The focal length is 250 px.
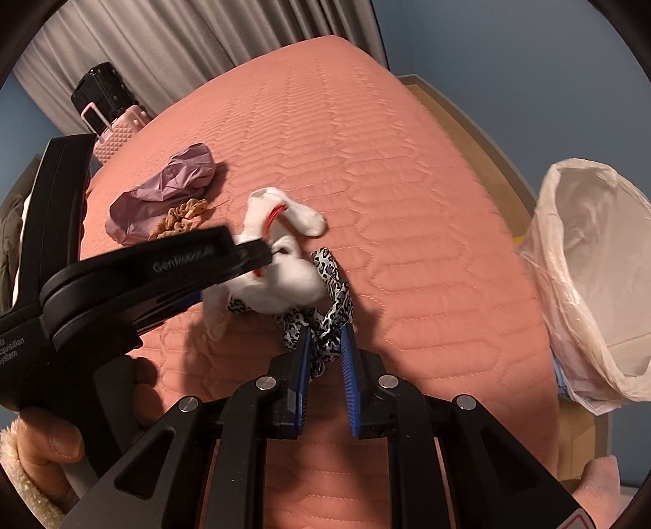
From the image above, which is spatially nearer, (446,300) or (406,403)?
(406,403)

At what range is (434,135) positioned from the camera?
9.05 inches

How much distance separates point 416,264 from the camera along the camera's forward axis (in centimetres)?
16.1

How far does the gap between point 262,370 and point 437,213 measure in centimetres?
16.8

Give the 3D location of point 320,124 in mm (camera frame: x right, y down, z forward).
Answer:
(-7, -174, 282)

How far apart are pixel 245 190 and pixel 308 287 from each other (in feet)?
0.539

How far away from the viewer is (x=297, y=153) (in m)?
0.260

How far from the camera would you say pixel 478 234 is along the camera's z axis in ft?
0.531

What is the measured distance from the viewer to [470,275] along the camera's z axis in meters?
0.148

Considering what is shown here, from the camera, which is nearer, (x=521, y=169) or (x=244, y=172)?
(x=244, y=172)

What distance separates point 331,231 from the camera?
0.193 metres

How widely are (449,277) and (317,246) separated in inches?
3.83

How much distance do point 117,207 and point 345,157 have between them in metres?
0.281

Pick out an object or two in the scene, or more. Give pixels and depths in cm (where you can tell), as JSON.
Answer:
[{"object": "leopard-print ribbon", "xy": [334, 309], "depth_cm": 13.5}, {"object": "pale plastic bag", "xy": [590, 265]}, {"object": "pink quilted bed", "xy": [366, 183], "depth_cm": 20.9}, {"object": "pink suitcase", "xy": [117, 134]}]

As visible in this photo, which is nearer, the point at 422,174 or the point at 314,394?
the point at 314,394

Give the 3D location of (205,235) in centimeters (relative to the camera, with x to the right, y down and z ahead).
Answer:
(-4.6, -1.1, 9.0)

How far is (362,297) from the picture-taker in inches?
6.32

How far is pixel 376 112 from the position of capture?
26.8 cm
